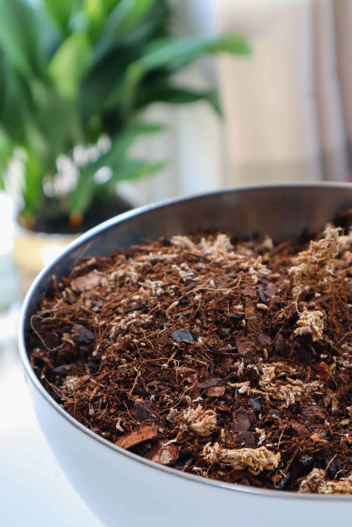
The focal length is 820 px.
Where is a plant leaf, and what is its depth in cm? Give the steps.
Location: (177, 58)
Edges: (124, 78), (239, 36)
Size in the image = sqrt((239 - 124)^2 + (78 - 36)^2) = 122 px
Actual size: about 13.7 cm
Distance from the camera = focal length * actual size / size in the image = 820 * 13.7 / 122 = 92.1 cm
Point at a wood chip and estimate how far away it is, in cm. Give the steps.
Location: (138, 436)
Edges: (116, 445), (158, 427)
Size in the image = sqrt((158 - 116)^2 + (445 - 427)^2) = 46 px
Actual size: about 2.6 cm
Distance from the camera = focal length * actual size / size in the image = 820 * 2.6 / 46 = 46.3 cm
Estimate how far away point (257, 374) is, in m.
0.490
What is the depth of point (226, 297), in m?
0.515
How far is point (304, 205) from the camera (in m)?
0.595
